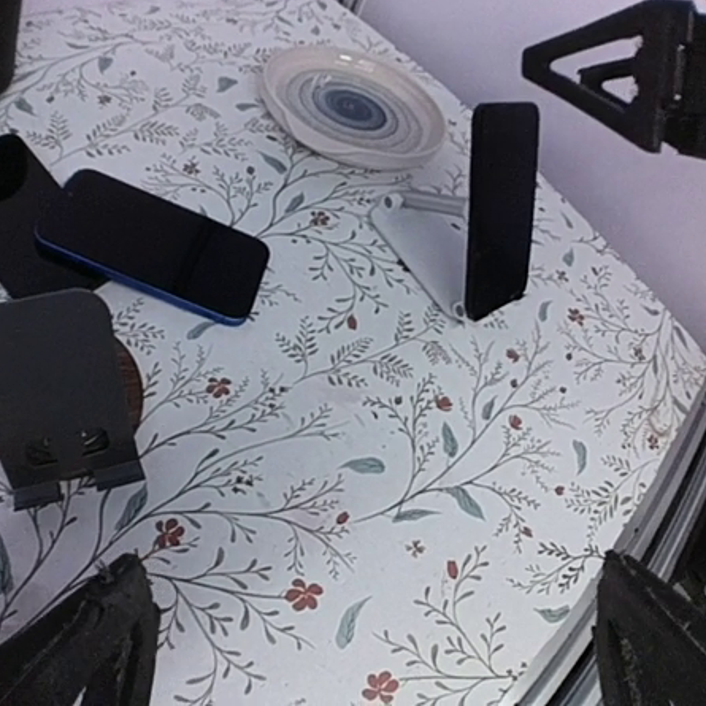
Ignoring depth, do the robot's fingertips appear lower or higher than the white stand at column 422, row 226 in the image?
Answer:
In the image, the robot's fingertips appear lower than the white stand at column 422, row 226.
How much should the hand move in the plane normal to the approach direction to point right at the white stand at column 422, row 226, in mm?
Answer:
Shift 38 mm to the right and 33 mm down.
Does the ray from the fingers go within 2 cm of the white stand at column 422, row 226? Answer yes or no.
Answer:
no
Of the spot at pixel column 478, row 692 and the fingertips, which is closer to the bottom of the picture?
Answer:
The spot at pixel column 478, row 692 is nearer the bottom of the picture than the fingertips.
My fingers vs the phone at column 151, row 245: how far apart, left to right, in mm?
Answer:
Around 139 mm to the left.
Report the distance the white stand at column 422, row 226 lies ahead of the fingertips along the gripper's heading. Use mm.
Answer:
That'd be 365 mm.
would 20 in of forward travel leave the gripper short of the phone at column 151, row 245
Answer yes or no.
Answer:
no
